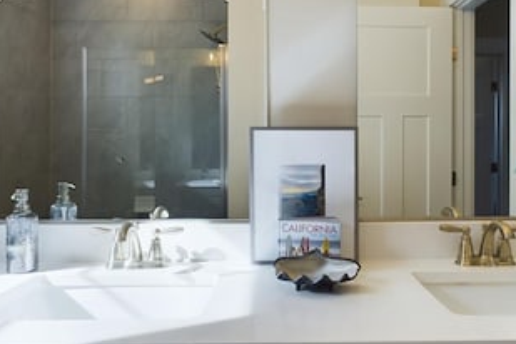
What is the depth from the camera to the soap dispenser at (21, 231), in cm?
137.4
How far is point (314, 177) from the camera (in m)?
1.447
